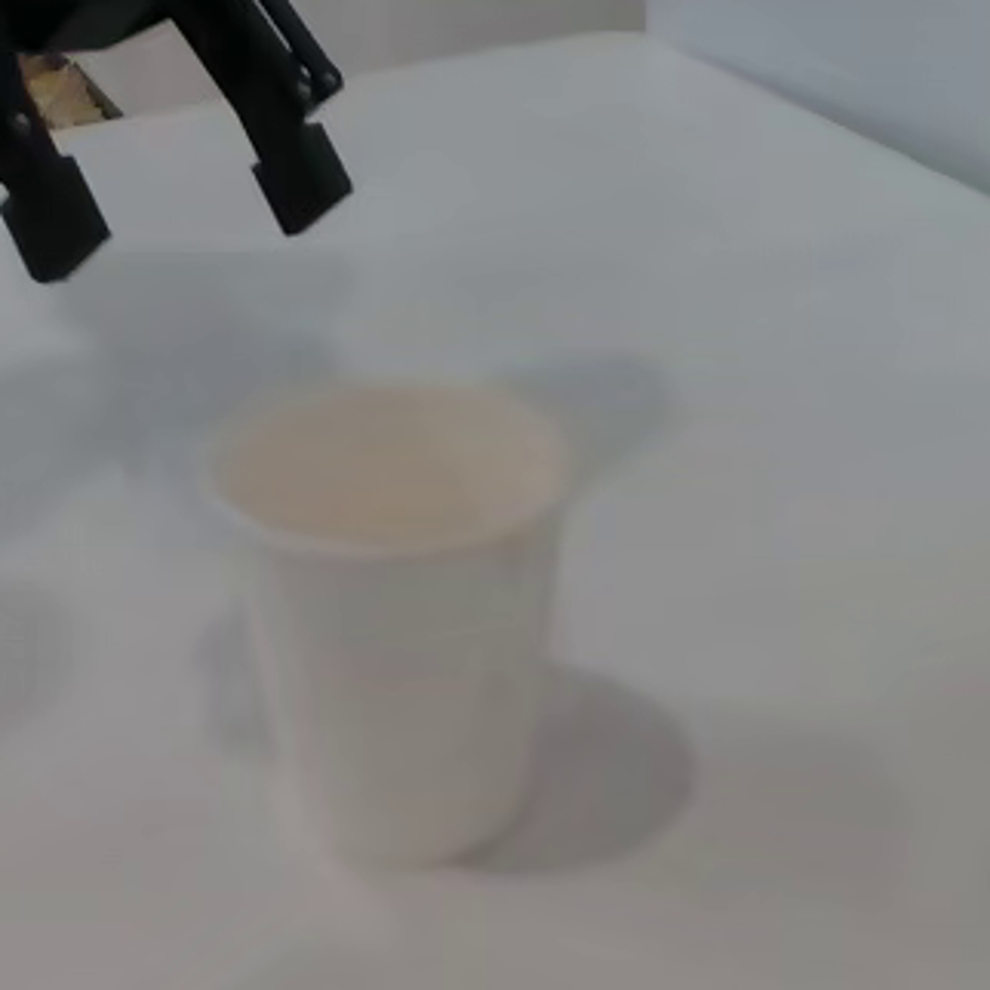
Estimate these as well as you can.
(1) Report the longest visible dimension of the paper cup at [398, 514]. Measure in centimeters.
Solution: 10 cm.
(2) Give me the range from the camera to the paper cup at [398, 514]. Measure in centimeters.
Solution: 40 cm.
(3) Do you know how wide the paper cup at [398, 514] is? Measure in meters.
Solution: 0.06 m.
